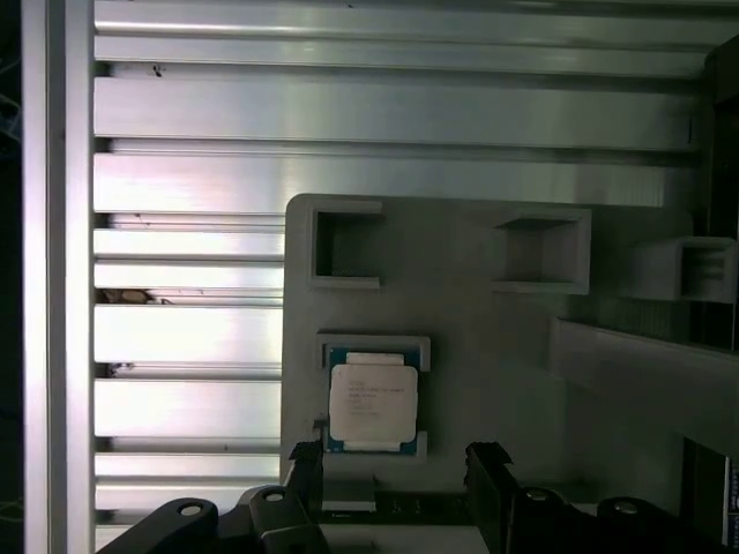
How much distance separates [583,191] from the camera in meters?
0.244

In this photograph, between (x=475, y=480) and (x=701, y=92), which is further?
(x=701, y=92)

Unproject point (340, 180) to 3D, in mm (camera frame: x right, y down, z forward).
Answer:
(-15, -54, 241)

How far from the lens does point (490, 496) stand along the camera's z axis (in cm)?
11.8

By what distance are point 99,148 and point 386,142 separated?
0.498 ft

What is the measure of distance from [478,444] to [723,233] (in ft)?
0.623

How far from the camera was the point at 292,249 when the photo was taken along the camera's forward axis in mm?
236

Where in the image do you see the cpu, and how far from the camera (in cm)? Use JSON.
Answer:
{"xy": [372, 399], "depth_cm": 22.4}

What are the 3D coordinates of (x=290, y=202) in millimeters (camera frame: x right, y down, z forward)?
(-41, -41, 236)

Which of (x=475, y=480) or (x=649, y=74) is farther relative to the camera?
(x=649, y=74)

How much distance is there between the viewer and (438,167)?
0.793ft

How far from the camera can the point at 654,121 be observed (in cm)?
24.5

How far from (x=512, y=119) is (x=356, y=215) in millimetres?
105

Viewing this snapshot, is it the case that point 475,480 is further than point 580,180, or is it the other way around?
point 580,180

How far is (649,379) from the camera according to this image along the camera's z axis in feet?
0.531

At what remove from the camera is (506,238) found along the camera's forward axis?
0.238 metres

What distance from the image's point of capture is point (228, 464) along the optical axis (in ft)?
0.805

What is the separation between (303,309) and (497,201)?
116 mm
